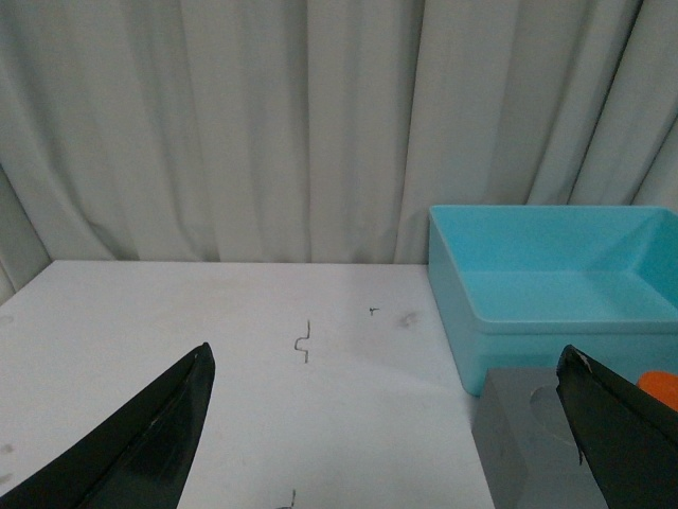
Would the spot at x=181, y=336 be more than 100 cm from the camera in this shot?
No
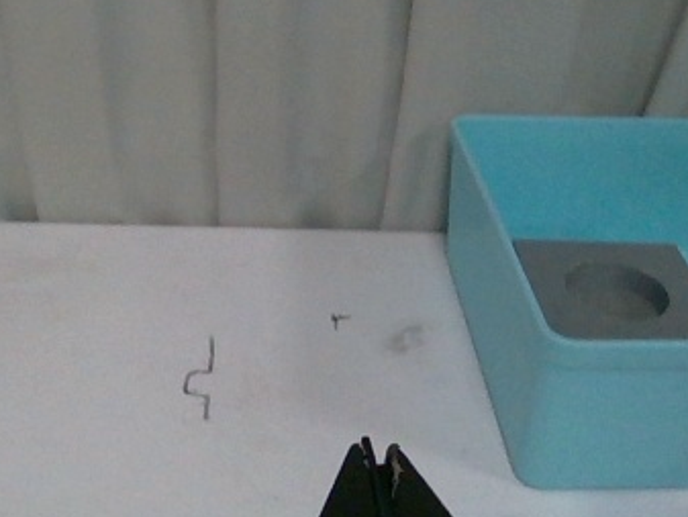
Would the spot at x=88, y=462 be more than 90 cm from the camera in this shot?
No
